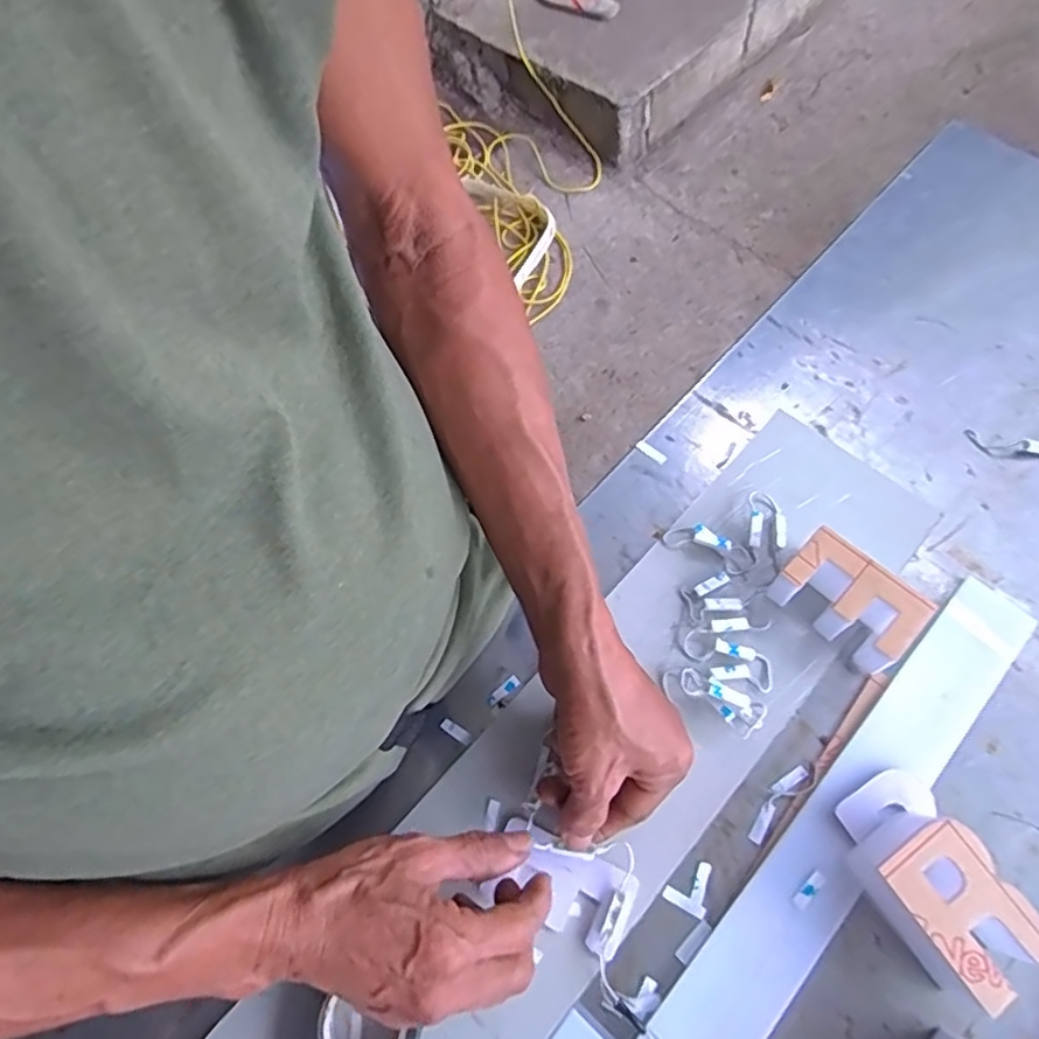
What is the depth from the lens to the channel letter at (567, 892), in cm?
40.1
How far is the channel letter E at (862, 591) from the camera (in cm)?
45.6
